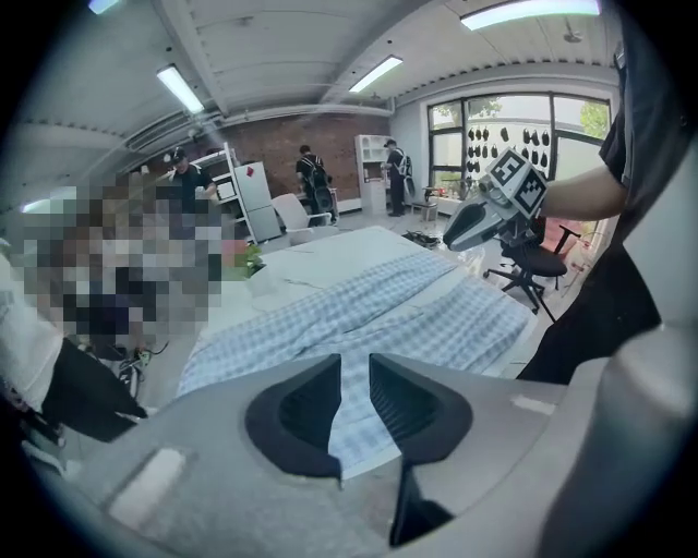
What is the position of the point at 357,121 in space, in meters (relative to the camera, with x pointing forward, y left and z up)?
(3.145, -0.119, 3.662)

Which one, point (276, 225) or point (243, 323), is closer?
point (243, 323)

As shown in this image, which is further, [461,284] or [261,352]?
[461,284]

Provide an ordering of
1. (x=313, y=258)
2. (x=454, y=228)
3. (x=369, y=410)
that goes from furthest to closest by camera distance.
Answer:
(x=313, y=258), (x=454, y=228), (x=369, y=410)

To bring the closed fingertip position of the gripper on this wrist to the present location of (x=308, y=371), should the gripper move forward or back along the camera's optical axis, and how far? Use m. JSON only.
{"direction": "back", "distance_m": 0.032}

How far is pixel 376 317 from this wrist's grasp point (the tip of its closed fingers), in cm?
21.4

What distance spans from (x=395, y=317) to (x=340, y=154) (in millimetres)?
4290

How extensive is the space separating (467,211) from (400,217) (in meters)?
3.50

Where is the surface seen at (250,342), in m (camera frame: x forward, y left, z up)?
(0.269, 0.193, -0.133)

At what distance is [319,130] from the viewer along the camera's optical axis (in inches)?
116.84

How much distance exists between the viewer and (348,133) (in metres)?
3.24

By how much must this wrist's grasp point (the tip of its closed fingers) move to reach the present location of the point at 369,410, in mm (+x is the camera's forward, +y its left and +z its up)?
(64, -14, -124)

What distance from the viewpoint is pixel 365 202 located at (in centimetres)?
401.5

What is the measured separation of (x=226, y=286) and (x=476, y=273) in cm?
210.6

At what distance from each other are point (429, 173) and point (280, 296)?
4402mm

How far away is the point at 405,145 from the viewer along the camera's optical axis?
339.9 cm

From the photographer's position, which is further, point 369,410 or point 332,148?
point 332,148

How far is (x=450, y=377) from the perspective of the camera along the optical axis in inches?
2.60

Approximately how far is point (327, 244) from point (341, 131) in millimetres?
4075

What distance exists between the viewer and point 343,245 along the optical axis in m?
0.62

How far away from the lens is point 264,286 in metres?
0.41

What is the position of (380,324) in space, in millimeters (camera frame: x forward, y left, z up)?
(297, -52, -97)

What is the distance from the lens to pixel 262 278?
0.40 meters

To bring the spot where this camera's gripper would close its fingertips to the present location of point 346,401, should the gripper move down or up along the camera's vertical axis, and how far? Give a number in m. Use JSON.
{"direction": "down", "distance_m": 0.120}

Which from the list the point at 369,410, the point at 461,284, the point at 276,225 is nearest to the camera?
the point at 369,410

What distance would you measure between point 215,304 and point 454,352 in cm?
58.5

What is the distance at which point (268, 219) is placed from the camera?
299.9cm
